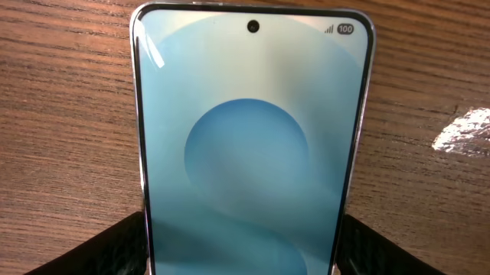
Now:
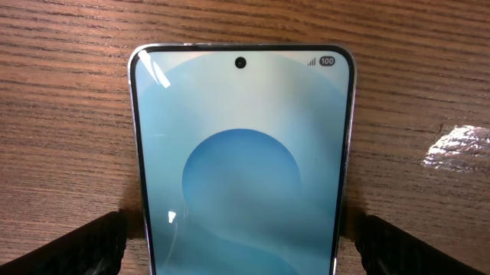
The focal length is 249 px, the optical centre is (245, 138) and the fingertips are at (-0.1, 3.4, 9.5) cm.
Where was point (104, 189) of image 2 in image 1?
[102, 159]
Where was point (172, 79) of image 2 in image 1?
[178, 42]
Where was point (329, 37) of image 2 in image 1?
[347, 5]
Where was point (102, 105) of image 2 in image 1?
[102, 69]
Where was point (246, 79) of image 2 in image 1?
[259, 46]
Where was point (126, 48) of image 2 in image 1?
[130, 7]
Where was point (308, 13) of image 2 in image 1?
out of view
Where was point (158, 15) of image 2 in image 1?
out of view
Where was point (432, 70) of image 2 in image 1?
[453, 47]
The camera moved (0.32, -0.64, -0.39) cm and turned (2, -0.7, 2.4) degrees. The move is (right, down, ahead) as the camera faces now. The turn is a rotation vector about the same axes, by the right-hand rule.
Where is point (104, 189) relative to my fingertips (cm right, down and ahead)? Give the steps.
Same point in image 1: (102, 159)
Lens distortion: small
Corrected for the turn = (102, 159) rotated by (-2, 0.7, -2.4) degrees = (107, 174)
Disparity in y = 174 - 189 = -15 px
Pixels from centre = 174 - 138 = 36 px
Depth = (focal length · move down - pixels from centre · move ahead) / disparity = (249 · (-0.64) - 36 · (-0.39)) / (-15) = (-159.36 - (-14.04)) / (-15) = -145.32 / (-15) = 9.7 cm
Right of the camera = (x - centre x) · depth / focal length = (104 - 245) · 9.7 / 249 = -5.5 cm
Down from the camera = (y - centre y) · depth / focal length = (189 - 138) · 9.7 / 249 = 2.0 cm
From the fingertips = (right, down, depth) - fingertips = (-5.5, 2.0, 9.7) - (-0.1, 3.4, 9.5) = (-5.4, -1.4, 0.2) cm
Is that point where the fingertips would close? no
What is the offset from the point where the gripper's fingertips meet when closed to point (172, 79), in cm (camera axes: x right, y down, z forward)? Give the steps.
Same point in image 1: (178, 42)
Lens distortion: small
Corrected for the turn = (178, 42) rotated by (-2, 0.7, -2.4) degrees = (178, 55)
Disparity in y = 55 - 79 = -24 px
Pixels from centre = 55 - 138 = -83 px
Depth = (focal length · move down - pixels from centre · move ahead) / disparity = (249 · (-0.64) - (-83) · (-0.39)) / (-24) = (-159.36 - 32.37) / (-24) = -191.73 / (-24) = 8.0 cm
Right of the camera = (x - centre x) · depth / focal length = (172 - 245) · 8.0 / 249 = -2.3 cm
Down from the camera = (y - centre y) · depth / focal length = (79 - 138) · 8.0 / 249 = -1.9 cm
From the fingertips = (right, down, depth) - fingertips = (-2.3, -1.9, 8.0) - (-0.1, 3.4, 9.5) = (-2.2, -5.3, -1.5) cm
Is that point where the fingertips would close? no
